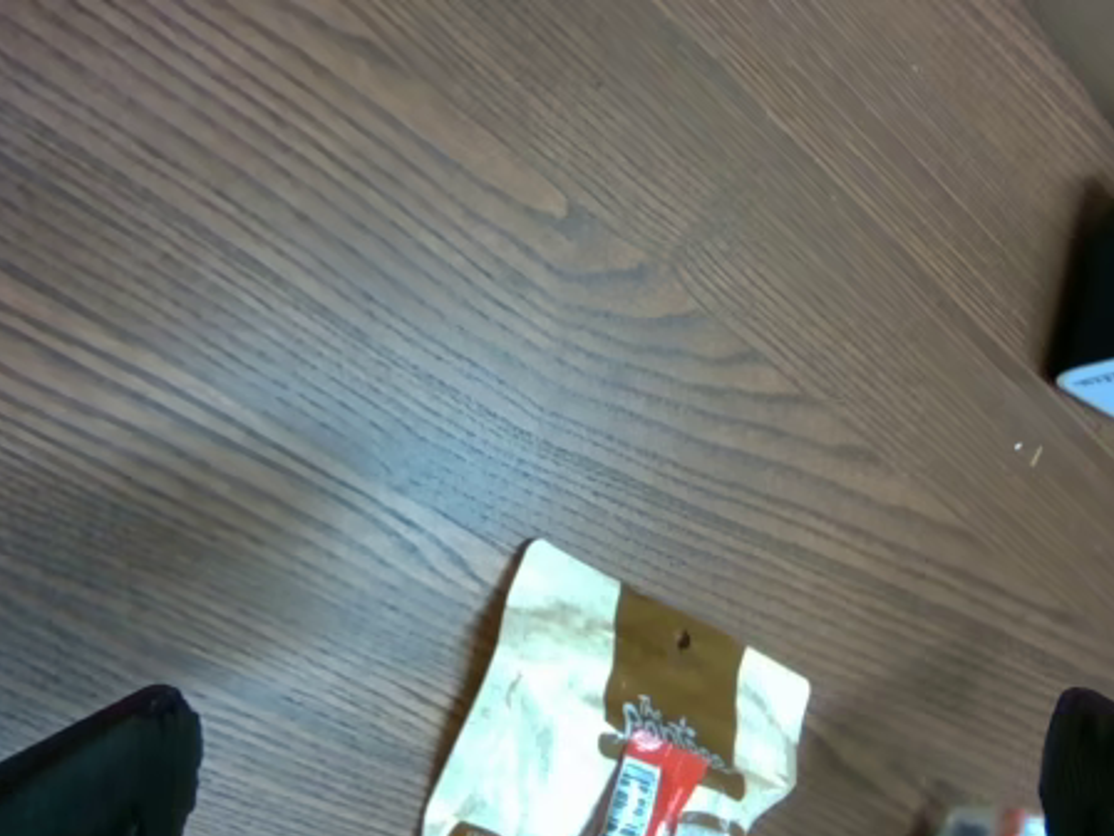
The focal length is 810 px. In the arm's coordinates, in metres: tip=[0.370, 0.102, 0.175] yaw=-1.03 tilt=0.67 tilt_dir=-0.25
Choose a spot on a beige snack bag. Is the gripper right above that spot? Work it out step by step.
Beige snack bag: at (611, 668)
Going straight down, the gripper lands at: (324, 548)
Gap right in the picture ≈ 0.094 m
Gap up in the picture ≈ -0.045 m
Picture right, in the arm's axes = (cos(yaw), sin(yaw)) = (cos(-1.03), sin(-1.03)) = (0.515, -0.857)
Picture up, in the arm's axes = (-sin(yaw), cos(yaw)) = (0.857, 0.515)
Move = gap right × picture right + gap up × picture up = 0.094 × (0.515, -0.857) + (-0.045) × (0.857, 0.515) = (0.010, -0.104) m
Target = tip + move = (0.370, 0.102) + (0.010, -0.104) = (0.380, -0.002) m
Length of the move = √(0.010² + (-0.104)²) = 0.104 m
Lined up (within 0.02 m)? 0.104 ≥ 0.02, so no
